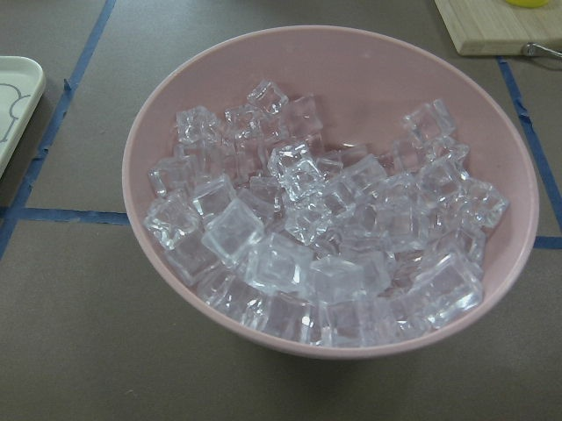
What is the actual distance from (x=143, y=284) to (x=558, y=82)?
1.359 ft

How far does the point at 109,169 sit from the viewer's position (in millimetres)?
315

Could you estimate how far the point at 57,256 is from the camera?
27.6cm

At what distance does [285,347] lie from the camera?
158 mm

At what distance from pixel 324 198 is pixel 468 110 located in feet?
0.331

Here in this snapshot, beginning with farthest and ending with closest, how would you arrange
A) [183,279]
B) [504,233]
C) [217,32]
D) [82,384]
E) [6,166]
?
[217,32]
[6,166]
[82,384]
[504,233]
[183,279]

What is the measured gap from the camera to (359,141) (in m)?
0.294

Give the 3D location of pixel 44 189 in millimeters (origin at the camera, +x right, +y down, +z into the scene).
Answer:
(-177, -18, 304)

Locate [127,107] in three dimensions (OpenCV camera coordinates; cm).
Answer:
(-13.2, -9.1, 35.2)

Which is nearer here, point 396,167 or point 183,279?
point 183,279

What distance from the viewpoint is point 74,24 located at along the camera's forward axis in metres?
0.412

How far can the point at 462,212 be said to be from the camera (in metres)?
0.223

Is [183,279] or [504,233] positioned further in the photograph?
[504,233]

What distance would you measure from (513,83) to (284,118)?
0.251 m

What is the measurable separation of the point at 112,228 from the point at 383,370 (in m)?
0.203

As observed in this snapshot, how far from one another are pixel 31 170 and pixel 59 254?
0.082m

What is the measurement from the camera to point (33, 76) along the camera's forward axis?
1.175 feet

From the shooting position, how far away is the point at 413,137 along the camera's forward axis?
0.851ft

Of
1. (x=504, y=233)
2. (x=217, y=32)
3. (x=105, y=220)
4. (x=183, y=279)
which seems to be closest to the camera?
(x=183, y=279)

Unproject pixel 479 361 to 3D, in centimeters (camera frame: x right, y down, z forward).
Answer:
(12.1, 9.1, 24.9)

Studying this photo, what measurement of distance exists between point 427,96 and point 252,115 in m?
0.112

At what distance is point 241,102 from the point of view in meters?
0.270
